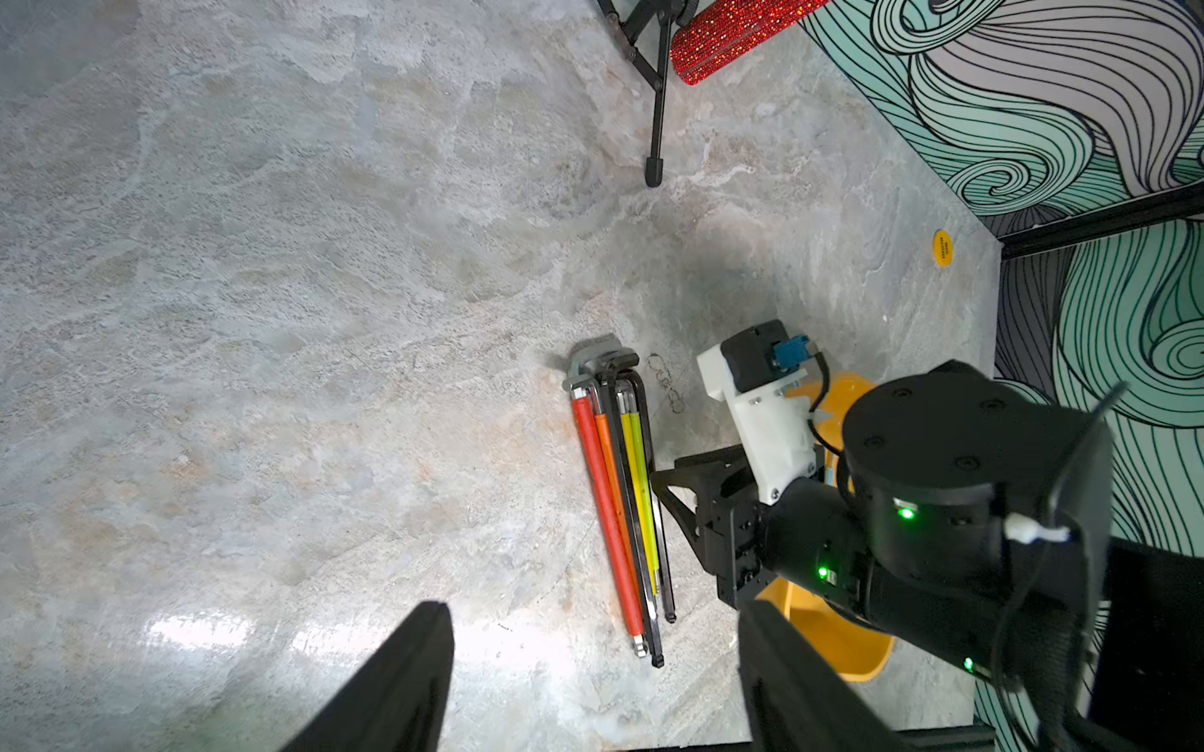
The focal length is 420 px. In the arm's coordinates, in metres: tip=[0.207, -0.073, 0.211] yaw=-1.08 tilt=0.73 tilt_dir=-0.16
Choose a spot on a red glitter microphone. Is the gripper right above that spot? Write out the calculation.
Red glitter microphone: at (734, 24)
Going straight down, the gripper lands at: (443, 492)
Gap right in the image ≈ 0.170 m
Gap up in the image ≈ 0.304 m
Image right, in the arm's axes = (cos(yaw), sin(yaw)) = (cos(-1.08), sin(-1.08)) = (0.471, -0.882)
Image up, in the arm's axes = (-sin(yaw), cos(yaw)) = (0.882, 0.471)
Move = gap right × image right + gap up × image up = 0.170 × (0.471, -0.882) + 0.304 × (0.882, 0.471) = (0.348, -0.007) m
New position = tip + move = (0.207, -0.073) + (0.348, -0.007) = (0.555, -0.080) m
Distance to move = √(0.348² + (-0.007)²) = 0.348 m
Lined up (within 0.02 m)? 0.348 ≥ 0.02, so no
